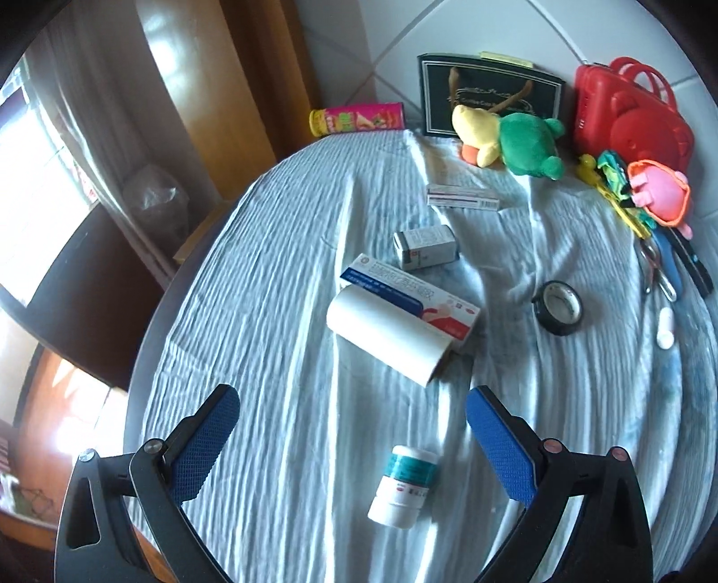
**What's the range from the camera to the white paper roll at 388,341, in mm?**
The depth is 202 millimeters.

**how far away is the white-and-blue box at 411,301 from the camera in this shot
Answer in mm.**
Estimated at 233 millimeters.

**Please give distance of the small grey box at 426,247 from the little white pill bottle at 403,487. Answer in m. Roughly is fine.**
Estimated: 0.21 meters.

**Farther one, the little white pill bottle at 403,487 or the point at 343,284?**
the point at 343,284

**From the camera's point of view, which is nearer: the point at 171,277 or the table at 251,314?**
Closer: the table at 251,314

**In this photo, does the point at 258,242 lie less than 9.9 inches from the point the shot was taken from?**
No.

